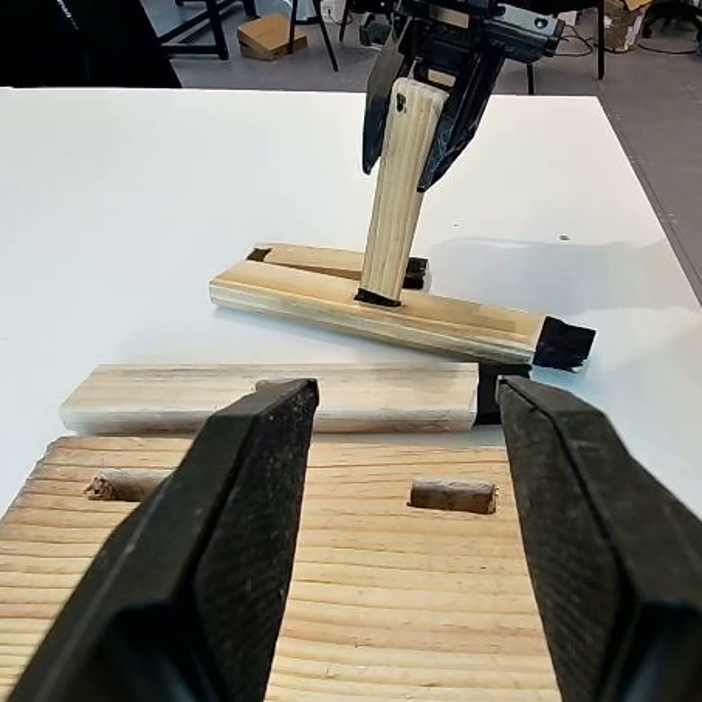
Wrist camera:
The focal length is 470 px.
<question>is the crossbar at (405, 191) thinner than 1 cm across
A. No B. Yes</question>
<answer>A</answer>
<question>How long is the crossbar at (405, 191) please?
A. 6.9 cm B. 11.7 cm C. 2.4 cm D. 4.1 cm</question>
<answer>B</answer>
